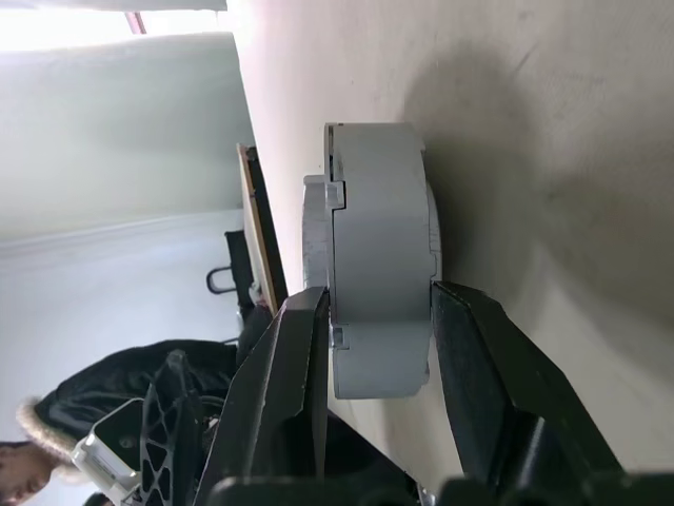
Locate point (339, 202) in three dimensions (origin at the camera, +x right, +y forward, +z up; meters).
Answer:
(0.002, 0.096, 0.011)

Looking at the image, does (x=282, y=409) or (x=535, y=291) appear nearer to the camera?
(x=282, y=409)

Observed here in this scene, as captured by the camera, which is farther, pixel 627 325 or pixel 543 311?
pixel 543 311

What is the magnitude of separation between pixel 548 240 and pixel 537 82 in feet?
0.114

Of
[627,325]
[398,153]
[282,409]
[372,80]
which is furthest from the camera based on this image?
[372,80]

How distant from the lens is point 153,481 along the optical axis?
0.204 metres

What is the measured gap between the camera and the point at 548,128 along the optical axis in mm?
87

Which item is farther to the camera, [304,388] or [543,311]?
[543,311]

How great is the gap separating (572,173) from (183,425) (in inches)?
7.78

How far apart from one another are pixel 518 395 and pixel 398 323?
40 mm

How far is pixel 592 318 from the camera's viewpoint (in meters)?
0.088

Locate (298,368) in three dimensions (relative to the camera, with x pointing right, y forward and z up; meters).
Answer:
(-0.005, 0.068, -0.019)

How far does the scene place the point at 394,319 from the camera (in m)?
0.100

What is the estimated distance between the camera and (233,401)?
64 mm

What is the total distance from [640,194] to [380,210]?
4.9 centimetres

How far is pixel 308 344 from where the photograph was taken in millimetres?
72

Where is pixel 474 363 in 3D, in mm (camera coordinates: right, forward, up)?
(25, 73, -19)

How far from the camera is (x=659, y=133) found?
66 millimetres

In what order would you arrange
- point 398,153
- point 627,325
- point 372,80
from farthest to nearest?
1. point 372,80
2. point 398,153
3. point 627,325

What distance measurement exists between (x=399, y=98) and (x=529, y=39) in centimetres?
6.8

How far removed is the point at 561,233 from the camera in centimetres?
9.1

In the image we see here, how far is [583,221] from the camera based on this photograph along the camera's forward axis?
0.276 ft
